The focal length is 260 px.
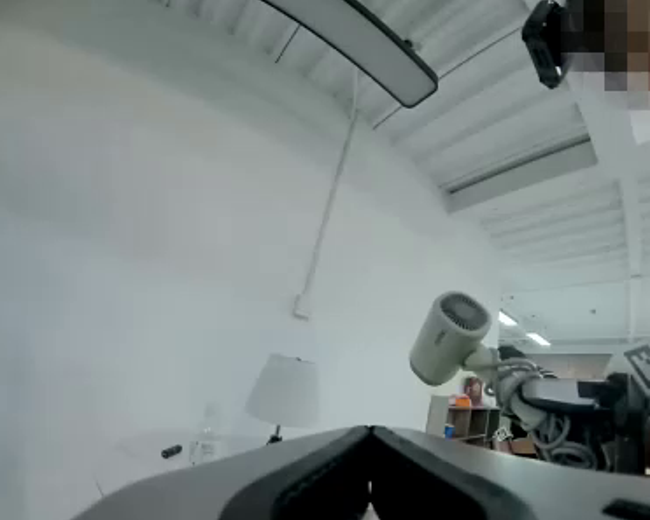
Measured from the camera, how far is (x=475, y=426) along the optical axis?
1.39 m

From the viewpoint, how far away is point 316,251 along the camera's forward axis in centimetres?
121.3

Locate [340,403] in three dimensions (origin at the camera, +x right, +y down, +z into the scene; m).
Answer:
(0.058, 0.659, 1.103)

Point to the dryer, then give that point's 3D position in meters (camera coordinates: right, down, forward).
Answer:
(444, 340), at (0.130, 0.088, 0.262)

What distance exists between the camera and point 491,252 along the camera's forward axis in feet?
7.04

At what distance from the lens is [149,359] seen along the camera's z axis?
31.28 inches

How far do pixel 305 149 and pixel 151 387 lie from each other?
3.935ft

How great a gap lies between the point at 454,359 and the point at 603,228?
98.17 inches

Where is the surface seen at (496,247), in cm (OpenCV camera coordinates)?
(164.0, -16.2, 223.8)

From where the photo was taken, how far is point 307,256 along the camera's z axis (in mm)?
1187

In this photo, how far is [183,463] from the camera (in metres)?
0.56

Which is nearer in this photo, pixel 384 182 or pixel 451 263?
pixel 384 182

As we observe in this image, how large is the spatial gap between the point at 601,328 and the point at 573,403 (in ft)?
16.68

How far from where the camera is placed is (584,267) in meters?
2.00

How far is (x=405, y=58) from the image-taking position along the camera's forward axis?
84.8 centimetres

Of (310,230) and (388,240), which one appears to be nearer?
(310,230)

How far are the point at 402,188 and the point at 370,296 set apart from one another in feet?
2.49

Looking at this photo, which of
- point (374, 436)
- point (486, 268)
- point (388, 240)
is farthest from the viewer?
point (486, 268)
